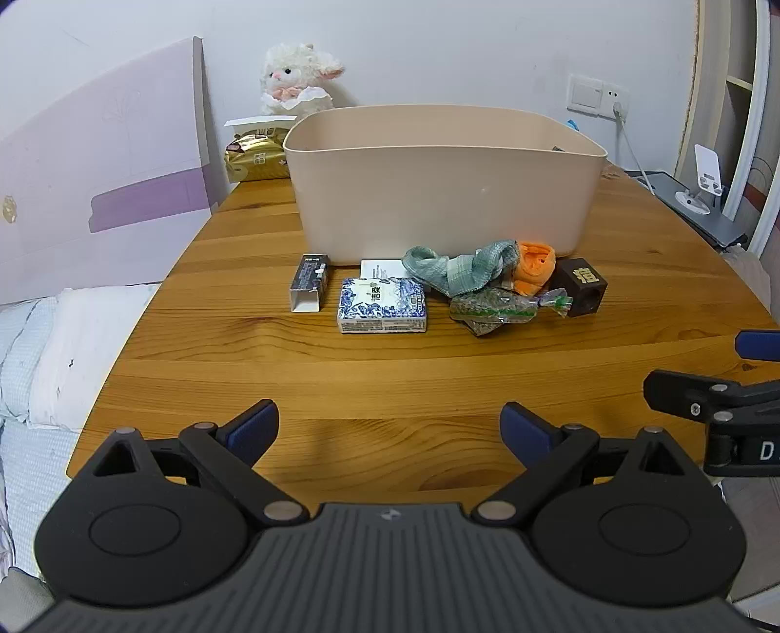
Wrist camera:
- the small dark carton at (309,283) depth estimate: 29 centimetres
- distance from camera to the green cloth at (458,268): 26 centimetres
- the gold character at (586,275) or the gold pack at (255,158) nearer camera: The gold character
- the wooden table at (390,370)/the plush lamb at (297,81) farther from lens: The plush lamb
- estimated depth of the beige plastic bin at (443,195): 28 centimetres
